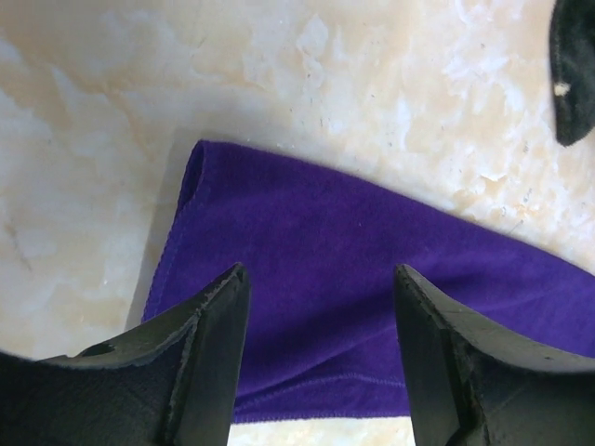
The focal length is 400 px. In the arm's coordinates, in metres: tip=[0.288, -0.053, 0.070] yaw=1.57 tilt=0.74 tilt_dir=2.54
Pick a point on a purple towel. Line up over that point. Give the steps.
Purple towel: pixel (318, 229)
Spot straight below the gripper: (269, 234)
Offset right in the image: about 0.025 m
Offset up in the image: about 0.000 m
Image right, in the arm's axes = (cos(yaw), sin(yaw)) = (cos(1.57), sin(1.57)) = (0.001, 1.000)
Image up, in the arm's axes = (-sin(yaw), cos(yaw)) = (-1.000, 0.001)
Move = offset right * image right + offset up * image up = 0.025 * (0.001, 1.000) + 0.000 * (-1.000, 0.001) = (0.000, 0.025) m
New position = tip + move = (0.288, -0.053) + (0.000, 0.025) = (0.288, -0.028) m
Distance to move = sqrt(0.000^2 + 0.025^2) = 0.025 m
Lined up before the move (within 0.02 m)? 0.025 >= 0.02, so no
